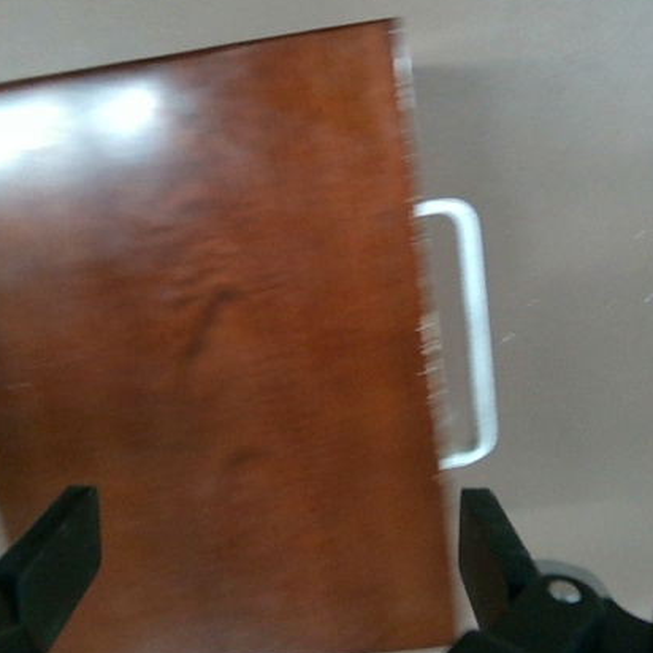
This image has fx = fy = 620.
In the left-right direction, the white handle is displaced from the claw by 16 cm to the right.
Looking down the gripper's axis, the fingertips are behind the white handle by 37 cm.
